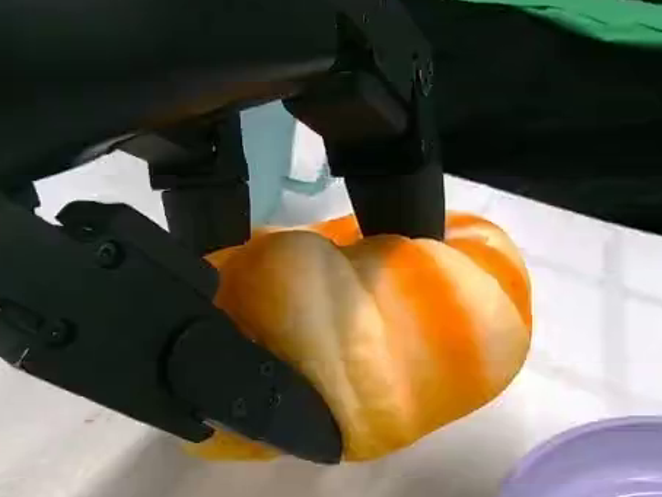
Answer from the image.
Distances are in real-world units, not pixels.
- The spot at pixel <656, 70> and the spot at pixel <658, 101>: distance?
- Going straight from the spot at pixel <656, 70> to the spot at pixel <658, 101> covers 2.9 centimeters.
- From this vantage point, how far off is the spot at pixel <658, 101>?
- The distance between the lens and the spot at pixel <658, 101> is 52.9 centimeters.
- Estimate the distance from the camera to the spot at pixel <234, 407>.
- In this image, the depth of the spot at pixel <234, 407> is roughly 10.1 centimeters.
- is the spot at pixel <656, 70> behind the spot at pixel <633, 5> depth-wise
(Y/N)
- N
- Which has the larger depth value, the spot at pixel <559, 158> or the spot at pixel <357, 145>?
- Between the spot at pixel <357, 145> and the spot at pixel <559, 158>, the one that lies farther from the camera is the spot at pixel <559, 158>.
